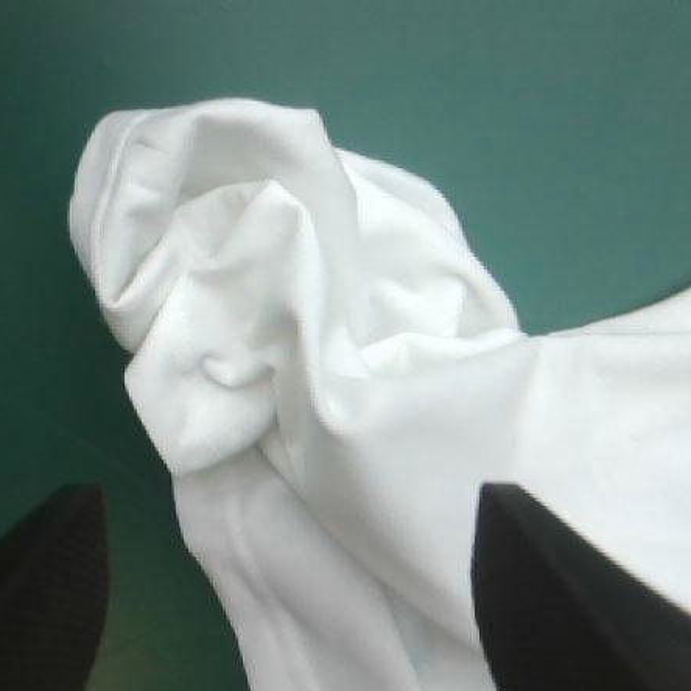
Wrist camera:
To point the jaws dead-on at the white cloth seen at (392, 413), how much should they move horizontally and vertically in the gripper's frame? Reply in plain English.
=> The sideways and vertical offset from the gripper's axis to the white cloth seen at (392, 413) is 2.9 cm right and 2.7 cm down.
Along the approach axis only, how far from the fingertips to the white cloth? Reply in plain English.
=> In the gripper's forward direction, the gap from the tips to the white cloth measures 9.6 cm.
